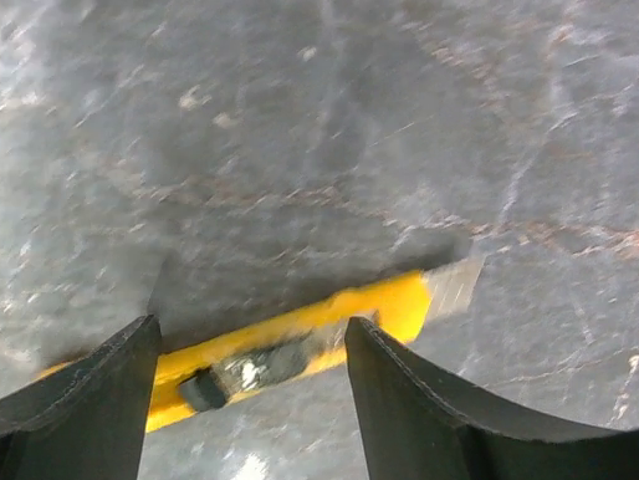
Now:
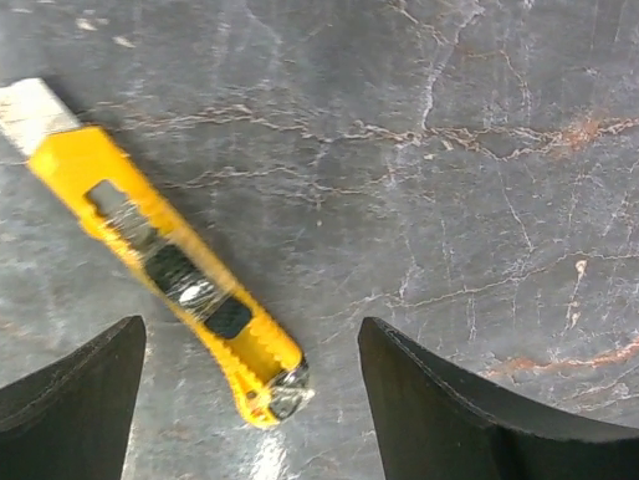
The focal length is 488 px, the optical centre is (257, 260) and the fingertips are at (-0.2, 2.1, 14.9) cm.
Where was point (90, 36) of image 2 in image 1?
[189, 113]
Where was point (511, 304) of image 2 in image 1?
[563, 393]
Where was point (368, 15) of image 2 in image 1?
[465, 111]
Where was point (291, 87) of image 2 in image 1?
[380, 175]
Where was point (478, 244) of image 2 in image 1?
[538, 334]
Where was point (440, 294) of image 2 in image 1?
[496, 380]
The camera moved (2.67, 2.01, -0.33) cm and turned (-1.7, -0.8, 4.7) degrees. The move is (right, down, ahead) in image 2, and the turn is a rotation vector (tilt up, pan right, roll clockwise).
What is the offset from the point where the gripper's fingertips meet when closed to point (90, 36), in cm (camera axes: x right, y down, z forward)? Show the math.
In image 1: (189, 113)
Lens distortion: small
Without the rotation = (189, 113) rotated by (1.7, 0.8, -4.7) degrees = (183, 103)
Disparity in x = 183 − 90 = 93 px
Pixels from centre = 183 − 257 = -74 px
Depth = (focal length × move right − pixels from centre × move ahead) / disparity = (488 × 2.67 − (-74) × (-0.33)) / 93 = (1302.96 − 24.42) / 93 = 1278.54 / 93 = 13.7 cm
Right of the camera = (x − centre x) × depth / focal length = (90 − 257) × 13.7 / 488 = -4.7 cm
Down from the camera = (y − centre y) × depth / focal length = (36 − 260) × 13.7 / 488 = -6.3 cm
From the fingertips = (right, down, depth) − fingertips = (-4.7, -6.3, 13.7) − (-0.2, 2.1, 14.9) = (-4.5, -8.4, -1.2) cm
Is that point where the fingertips would close? no
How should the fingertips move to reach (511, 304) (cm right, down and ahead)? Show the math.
In image 1: (563, 393)
Lens distortion: small
Without the rotation = (563, 393) rotated by (1.7, 0.8, -4.7) degrees = (580, 353)
Disparity in x = 580 − 511 = 69 px
Pixels from centre = 580 − 257 = 323 px
Depth = (focal length × move right − pixels from centre × move ahead) / disparity = (488 × 2.67 − 323 × (-0.33)) / 69 = (1302.96 − (-106.59)) / 69 = 1409.55 / 69 = 20.4 cm
Right of the camera = (x − centre x) × depth / focal length = (511 − 257) × 20.4 / 488 = 10.6 cm
Down from the camera = (y − centre y) × depth / focal length = (304 − 260) × 20.4 / 488 = 1.8 cm
From the fingertips = (right, down, depth) − fingertips = (10.6, 1.8, 20.4) − (-0.2, 2.1, 14.9) = (10.8, -0.3, 5.5) cm
Is that point where the fingertips would close? no
